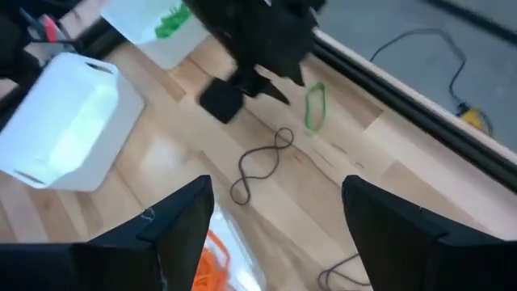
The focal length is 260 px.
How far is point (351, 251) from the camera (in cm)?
31.0
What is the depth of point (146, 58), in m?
0.49
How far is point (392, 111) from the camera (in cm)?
35.8
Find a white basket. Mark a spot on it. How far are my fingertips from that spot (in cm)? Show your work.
Where the fingertips would meet: at (282, 189), depth: about 10.9 cm
White basket: at (63, 134), depth: about 45.6 cm
Ahead = object depth - fingertip depth = 45.6 - 10.9 = 34.7 cm
Right of the fingertips: about -35.0 cm
Down from the fingertips: about -3.6 cm
Straight-line distance = sqrt(ahead^2 + right^2 + down^2) = sqrt(34.7^2 + (-35.0)^2 + (-3.6)^2) = 49.4 cm
